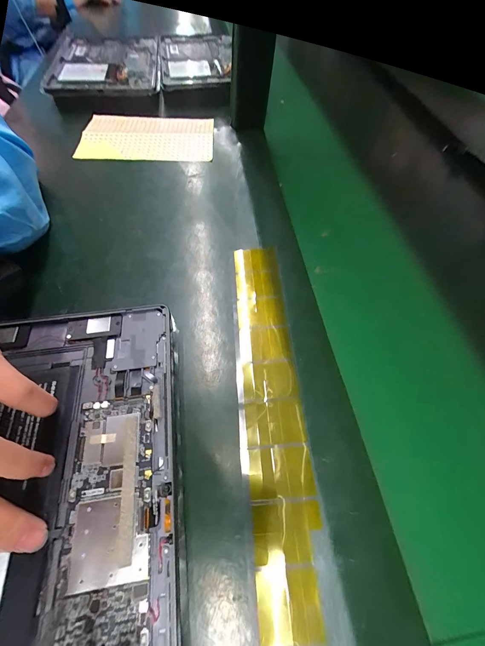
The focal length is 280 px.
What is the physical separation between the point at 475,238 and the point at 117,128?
0.881m

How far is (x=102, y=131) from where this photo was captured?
0.423 metres

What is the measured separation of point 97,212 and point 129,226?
50 mm

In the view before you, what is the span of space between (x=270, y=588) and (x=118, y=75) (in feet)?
2.316

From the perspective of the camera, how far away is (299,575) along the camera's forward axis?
16.0cm

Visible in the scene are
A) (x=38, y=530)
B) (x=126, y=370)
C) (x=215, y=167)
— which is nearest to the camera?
(x=38, y=530)

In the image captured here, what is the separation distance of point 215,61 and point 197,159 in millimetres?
318

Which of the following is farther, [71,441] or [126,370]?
[126,370]

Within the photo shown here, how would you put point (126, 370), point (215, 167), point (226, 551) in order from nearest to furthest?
point (226, 551) → point (126, 370) → point (215, 167)

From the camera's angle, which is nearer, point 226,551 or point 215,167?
point 226,551

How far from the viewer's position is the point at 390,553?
16.5 cm

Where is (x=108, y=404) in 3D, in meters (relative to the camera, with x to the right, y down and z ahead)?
(-0.088, 0.054, 0.185)

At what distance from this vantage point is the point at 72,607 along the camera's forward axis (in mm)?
134

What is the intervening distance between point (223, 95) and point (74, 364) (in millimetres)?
494

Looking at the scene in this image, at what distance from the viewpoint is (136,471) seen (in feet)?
0.543

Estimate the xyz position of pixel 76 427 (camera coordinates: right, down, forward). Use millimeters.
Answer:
(-105, 67, 178)

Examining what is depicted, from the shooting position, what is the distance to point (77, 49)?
0.548m

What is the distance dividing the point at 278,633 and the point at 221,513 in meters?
0.061

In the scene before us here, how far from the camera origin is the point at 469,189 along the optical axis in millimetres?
551

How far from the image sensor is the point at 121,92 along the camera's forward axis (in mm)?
468

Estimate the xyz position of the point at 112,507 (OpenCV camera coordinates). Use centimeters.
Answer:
(-7.2, 10.2, 15.5)

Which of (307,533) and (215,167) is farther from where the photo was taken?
(215,167)

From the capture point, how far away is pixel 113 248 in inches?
11.66
